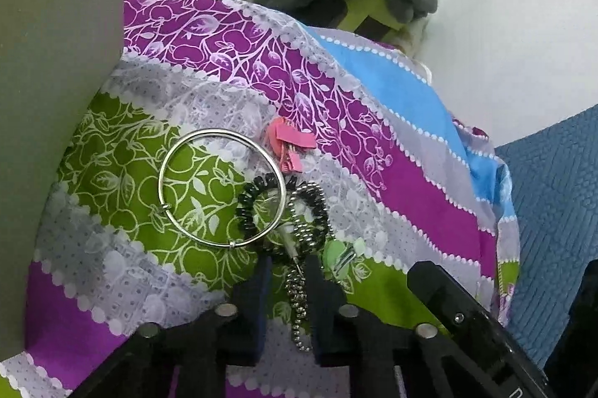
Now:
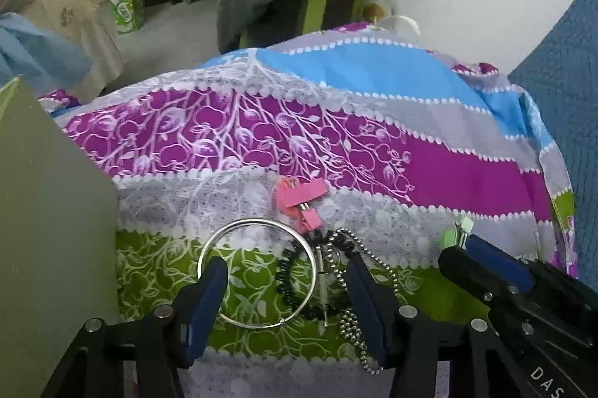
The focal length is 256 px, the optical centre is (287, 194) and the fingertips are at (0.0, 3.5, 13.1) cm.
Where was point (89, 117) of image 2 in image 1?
out of view
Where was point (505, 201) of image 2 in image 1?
[457, 244]
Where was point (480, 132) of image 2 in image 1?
[454, 178]
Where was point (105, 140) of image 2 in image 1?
[134, 12]
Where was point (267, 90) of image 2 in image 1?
[298, 44]
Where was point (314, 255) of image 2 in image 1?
[284, 196]
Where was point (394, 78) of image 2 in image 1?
[401, 98]
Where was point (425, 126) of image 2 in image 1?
[411, 146]
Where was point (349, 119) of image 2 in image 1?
[354, 103]
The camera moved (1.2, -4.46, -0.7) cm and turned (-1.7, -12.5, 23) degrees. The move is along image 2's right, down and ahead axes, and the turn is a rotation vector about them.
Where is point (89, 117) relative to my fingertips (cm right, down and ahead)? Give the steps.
In image 1: out of view, so can't triangulate
Depth: about 14.2 cm
Right of the camera: about -14.8 cm
Down from the camera: about -5.8 cm
Offset = (right, down, depth) - fingertips = (-14.8, -5.8, 14.2) - (0.0, 3.5, 13.1) = (-14.8, -9.3, 1.1) cm
Between the fingers? no
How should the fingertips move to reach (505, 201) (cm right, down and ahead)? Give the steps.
In image 1: (457, 244)
Lens distortion: too large to triangulate
Depth: about 18.9 cm
Right of the camera: about 22.2 cm
Down from the camera: about 0.7 cm
Offset = (right, down, depth) - fingertips = (22.2, 0.7, 18.9) - (0.0, 3.5, 13.1) = (22.2, -2.8, 5.8) cm
Between the fingers? no
